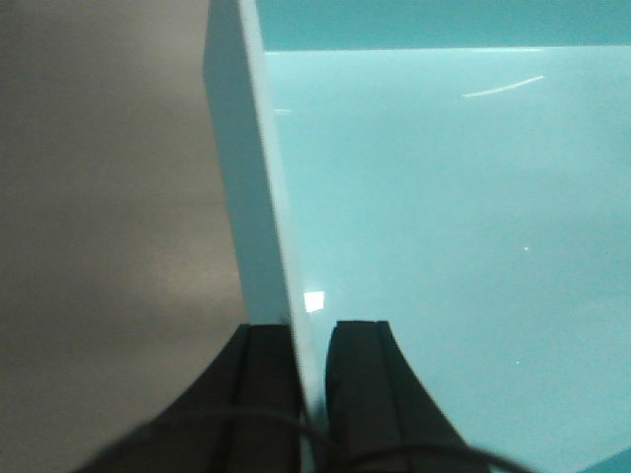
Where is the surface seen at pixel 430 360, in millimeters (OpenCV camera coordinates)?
(49, 56, 189)

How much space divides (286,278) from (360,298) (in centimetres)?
8.1

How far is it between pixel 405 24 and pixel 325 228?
10.4cm

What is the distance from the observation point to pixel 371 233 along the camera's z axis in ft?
0.662

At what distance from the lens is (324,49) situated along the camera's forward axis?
22.1cm

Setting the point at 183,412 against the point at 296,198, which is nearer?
the point at 183,412

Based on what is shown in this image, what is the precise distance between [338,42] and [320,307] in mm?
118

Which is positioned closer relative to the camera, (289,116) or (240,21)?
(240,21)

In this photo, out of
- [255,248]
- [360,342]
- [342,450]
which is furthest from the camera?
[255,248]

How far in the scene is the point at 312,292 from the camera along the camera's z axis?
0.186 metres

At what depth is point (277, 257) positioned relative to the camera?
11.6cm

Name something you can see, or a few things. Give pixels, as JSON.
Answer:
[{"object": "pale sky-blue bin", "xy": [445, 196]}]

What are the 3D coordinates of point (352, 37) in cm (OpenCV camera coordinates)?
(2.2, -7.9, 21.9)

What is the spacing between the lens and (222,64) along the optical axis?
16.8 centimetres

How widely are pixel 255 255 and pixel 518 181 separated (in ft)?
0.490

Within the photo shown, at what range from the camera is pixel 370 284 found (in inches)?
7.57

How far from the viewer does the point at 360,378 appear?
0.280 feet

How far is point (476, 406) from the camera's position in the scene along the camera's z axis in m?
0.191
